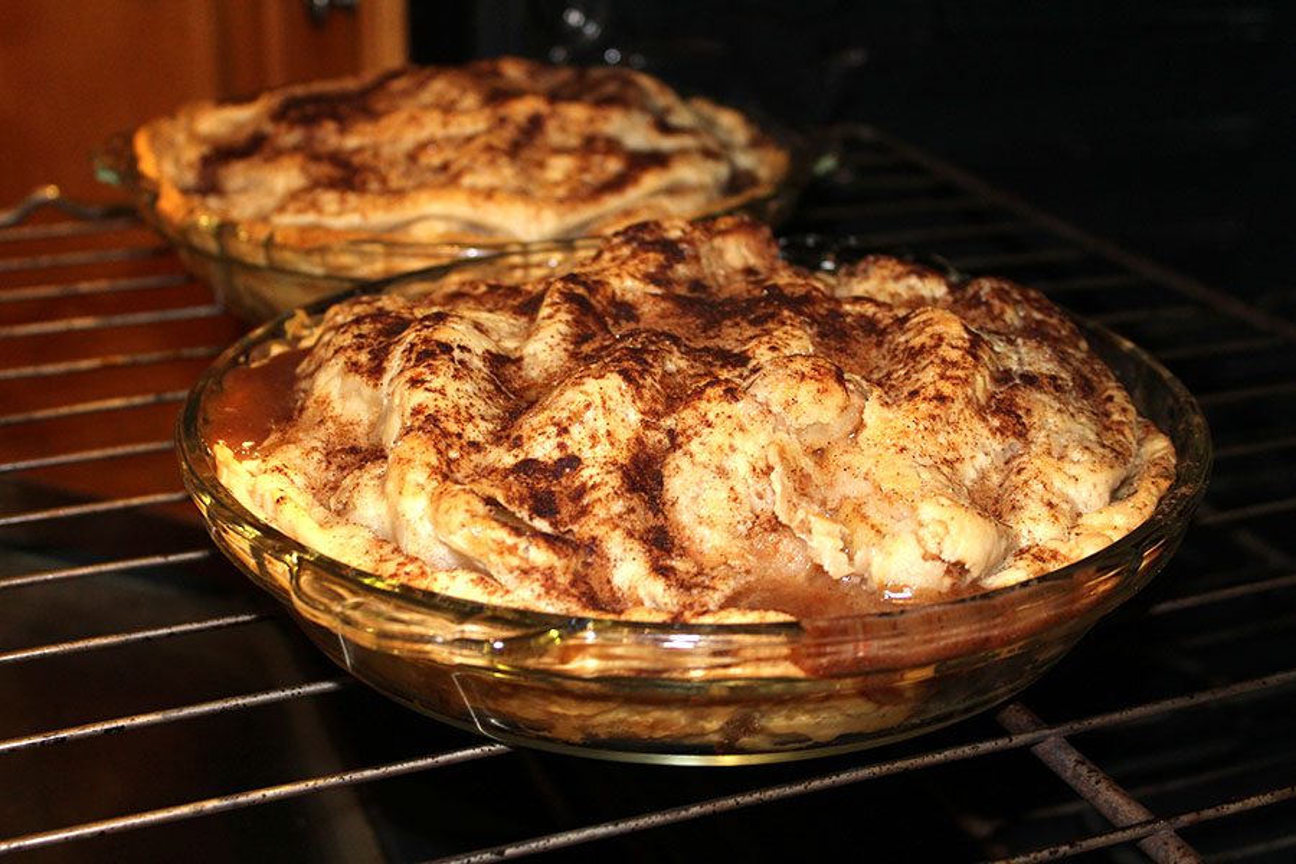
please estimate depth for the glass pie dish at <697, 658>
18.5 inches

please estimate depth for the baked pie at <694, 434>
20.6 inches

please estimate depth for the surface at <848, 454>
20.9 inches

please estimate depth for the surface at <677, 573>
19.9 inches

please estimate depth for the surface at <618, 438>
20.6 inches

